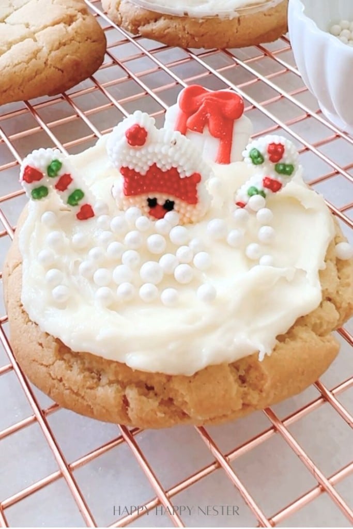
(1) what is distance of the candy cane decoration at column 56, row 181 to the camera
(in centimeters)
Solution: 26.2 cm
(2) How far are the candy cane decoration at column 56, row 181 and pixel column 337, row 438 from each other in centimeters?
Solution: 10.9 cm
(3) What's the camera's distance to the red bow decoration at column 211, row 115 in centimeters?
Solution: 27.8 cm
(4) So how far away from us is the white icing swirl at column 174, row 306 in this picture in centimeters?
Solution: 25.0 cm
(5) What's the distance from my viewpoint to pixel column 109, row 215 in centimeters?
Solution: 27.1 cm
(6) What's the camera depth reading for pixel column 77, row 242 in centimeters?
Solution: 26.3 cm
